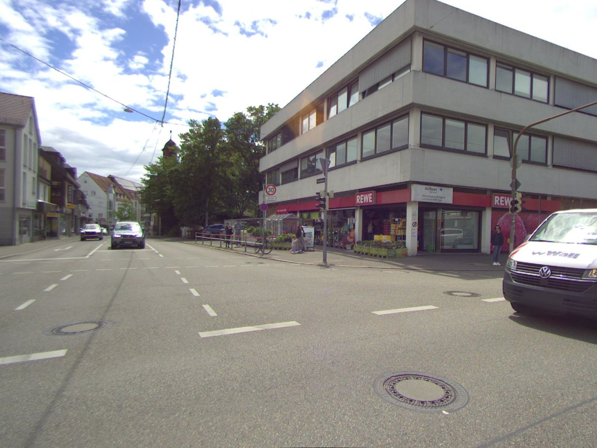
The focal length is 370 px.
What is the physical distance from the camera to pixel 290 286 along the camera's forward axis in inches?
353

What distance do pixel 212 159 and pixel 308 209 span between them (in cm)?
1796

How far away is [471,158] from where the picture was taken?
746 inches

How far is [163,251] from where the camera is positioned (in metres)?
19.1

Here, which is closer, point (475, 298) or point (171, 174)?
point (475, 298)

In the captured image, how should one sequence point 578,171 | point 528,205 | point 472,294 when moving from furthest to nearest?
point 578,171 → point 528,205 → point 472,294

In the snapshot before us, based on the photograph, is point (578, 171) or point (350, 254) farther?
point (578, 171)

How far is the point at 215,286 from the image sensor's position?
8.74 m

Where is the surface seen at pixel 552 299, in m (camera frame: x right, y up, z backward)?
(4.14, -1.18, -5.69)

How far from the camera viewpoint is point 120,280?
31.4 ft

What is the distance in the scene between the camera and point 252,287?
871cm

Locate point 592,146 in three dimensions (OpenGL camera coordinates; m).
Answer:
(19.89, 5.02, -23.50)

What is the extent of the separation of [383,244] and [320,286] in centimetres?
988

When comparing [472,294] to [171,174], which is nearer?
[472,294]

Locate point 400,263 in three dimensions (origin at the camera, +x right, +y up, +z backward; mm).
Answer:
(4114, -1513, -14527)

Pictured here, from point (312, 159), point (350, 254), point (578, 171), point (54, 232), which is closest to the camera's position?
point (350, 254)

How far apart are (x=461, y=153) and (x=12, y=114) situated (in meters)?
29.9

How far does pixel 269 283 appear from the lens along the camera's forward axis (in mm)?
9430

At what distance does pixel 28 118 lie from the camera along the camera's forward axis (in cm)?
3003

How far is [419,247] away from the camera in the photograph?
20.2 metres

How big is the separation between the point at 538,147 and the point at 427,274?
16.8 meters

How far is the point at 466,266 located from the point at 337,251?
721 centimetres

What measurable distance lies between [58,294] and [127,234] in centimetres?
1636
